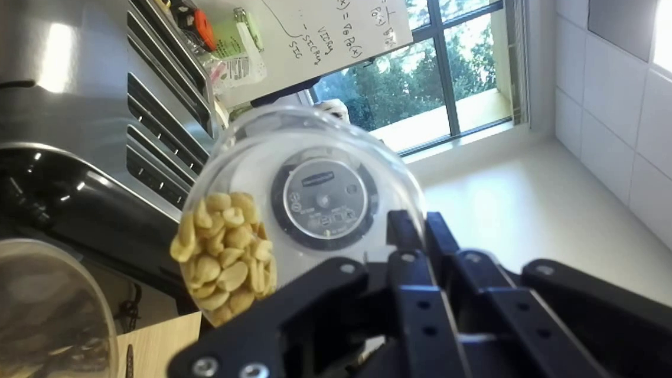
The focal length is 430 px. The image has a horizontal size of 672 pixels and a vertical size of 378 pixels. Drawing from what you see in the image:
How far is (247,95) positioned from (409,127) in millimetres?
3593

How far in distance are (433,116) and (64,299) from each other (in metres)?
4.619

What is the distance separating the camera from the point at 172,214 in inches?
11.55

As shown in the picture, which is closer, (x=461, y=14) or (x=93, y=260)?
(x=93, y=260)

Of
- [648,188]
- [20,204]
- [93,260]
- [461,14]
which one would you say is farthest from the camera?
[461,14]

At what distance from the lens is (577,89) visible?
11.441ft

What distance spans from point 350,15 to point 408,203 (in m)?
1.156

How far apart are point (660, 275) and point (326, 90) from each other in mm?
3114

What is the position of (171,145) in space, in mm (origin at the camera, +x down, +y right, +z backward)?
(-34, -129, -343)

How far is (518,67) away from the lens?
3922 mm

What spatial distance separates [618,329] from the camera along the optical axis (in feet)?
0.337

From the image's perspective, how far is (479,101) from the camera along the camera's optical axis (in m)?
4.462

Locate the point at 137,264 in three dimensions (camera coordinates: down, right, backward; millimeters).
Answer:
(48, -128, -280)

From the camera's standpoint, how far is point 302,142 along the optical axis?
0.193 m

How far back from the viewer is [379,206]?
0.193 metres

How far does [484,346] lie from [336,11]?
1.235 metres

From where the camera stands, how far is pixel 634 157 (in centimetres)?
310.5

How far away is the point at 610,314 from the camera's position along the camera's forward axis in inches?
4.07

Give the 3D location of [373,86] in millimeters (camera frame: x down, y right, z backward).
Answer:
(-1016, 372, -4286)

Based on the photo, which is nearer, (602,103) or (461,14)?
(602,103)

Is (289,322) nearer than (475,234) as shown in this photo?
Yes

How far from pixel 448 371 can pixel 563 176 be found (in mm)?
4348

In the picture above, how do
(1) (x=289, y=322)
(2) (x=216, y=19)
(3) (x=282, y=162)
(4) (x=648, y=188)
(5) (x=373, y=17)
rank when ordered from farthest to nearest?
(4) (x=648, y=188)
(5) (x=373, y=17)
(2) (x=216, y=19)
(3) (x=282, y=162)
(1) (x=289, y=322)
